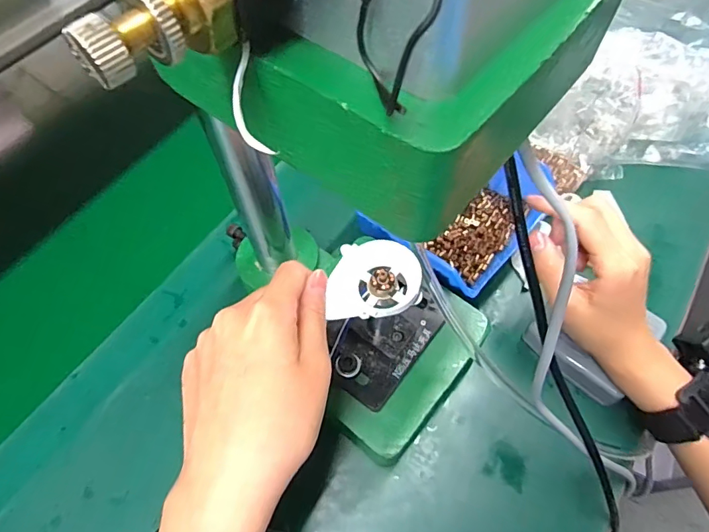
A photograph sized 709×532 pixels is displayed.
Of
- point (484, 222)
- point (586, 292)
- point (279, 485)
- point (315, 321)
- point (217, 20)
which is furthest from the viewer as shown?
point (484, 222)

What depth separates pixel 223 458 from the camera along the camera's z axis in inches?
7.35

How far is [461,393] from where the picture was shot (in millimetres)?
353

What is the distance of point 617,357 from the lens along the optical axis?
307mm

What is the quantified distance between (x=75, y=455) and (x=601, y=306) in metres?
0.381

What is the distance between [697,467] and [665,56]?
365mm

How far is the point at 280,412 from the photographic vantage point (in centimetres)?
19.5

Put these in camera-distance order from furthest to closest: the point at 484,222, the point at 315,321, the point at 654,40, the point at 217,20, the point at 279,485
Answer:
the point at 654,40
the point at 484,222
the point at 315,321
the point at 279,485
the point at 217,20

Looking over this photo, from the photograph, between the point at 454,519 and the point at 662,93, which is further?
the point at 662,93

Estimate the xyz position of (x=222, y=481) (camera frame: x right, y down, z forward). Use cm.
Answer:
(-5.3, 8.6, 18.4)

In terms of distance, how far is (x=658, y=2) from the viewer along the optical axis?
0.581m

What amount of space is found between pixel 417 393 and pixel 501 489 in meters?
0.092

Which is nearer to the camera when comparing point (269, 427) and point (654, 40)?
point (269, 427)

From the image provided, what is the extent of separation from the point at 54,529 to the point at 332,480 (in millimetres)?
193

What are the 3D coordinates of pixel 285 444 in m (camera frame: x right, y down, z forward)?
(-0.029, 0.075, 0.193)

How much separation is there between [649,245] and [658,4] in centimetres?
36.8

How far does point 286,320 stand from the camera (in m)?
0.212

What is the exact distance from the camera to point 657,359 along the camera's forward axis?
30.3 centimetres

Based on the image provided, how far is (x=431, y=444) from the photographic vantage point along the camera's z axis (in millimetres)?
339

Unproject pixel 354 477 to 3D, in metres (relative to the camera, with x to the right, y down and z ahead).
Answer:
(0.000, 0.151, 0.330)

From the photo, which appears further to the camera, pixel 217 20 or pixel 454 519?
pixel 454 519

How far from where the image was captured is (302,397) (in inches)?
7.88

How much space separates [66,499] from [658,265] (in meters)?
0.507
